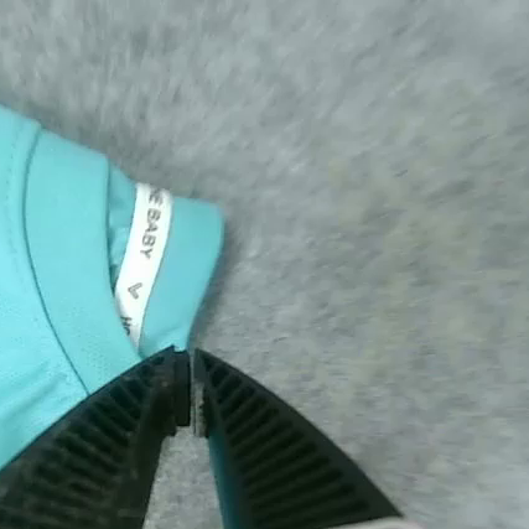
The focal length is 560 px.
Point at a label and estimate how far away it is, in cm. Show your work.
Pixel: (140, 265)
Edge pixels: (127, 330), (156, 189)
Apparent size = √((156 − 127)² + (330 − 189)²) = 144 px
True size ≈ 4.1 cm
Distance from the camera = focal length × true size ÷ apparent size = 560 × 4.1 ÷ 144 = 15.9 cm
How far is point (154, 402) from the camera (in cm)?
11.3
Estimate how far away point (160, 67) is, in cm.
15.6
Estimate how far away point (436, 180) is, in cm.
17.9
